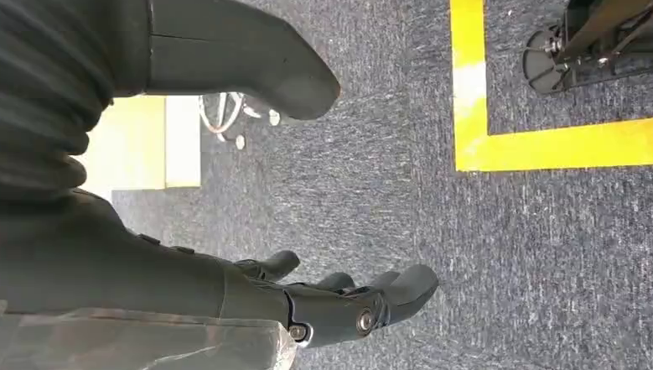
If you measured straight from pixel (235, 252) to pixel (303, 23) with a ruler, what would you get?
712 mm
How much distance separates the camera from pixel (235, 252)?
1167 mm
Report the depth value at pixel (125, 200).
1769 mm
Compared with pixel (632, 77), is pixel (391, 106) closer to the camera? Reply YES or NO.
NO
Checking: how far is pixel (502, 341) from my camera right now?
602 mm
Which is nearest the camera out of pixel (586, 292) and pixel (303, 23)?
Pixel (586, 292)
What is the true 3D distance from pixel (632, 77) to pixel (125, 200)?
1908 mm
